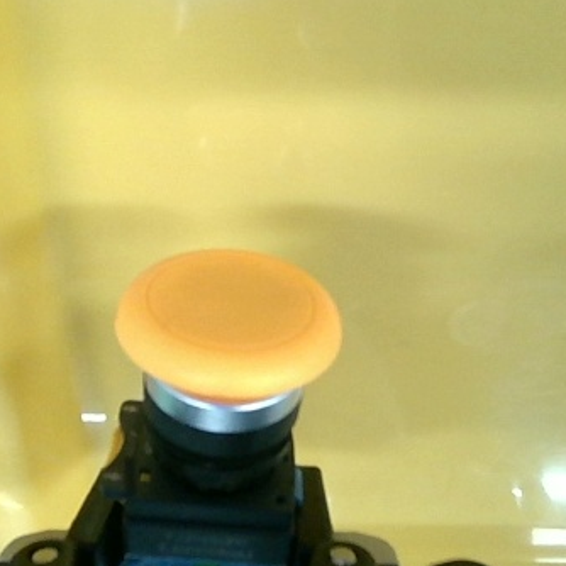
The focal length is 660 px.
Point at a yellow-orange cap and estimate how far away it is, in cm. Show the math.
Pixel: (226, 324)
Opposite edges: (116, 326), (339, 326)
Size in pixels = 339 − 116 = 223 px
Physical size ≈ 4.1 cm
Depth = focal length × physical size ÷ size in pixels = 660 × 4.1 ÷ 223 = 12.1 cm
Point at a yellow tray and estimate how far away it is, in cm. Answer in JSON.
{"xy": [485, 90], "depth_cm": 15.2}
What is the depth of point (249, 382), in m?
0.110
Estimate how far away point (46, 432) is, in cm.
18.5
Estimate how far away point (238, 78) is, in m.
0.151
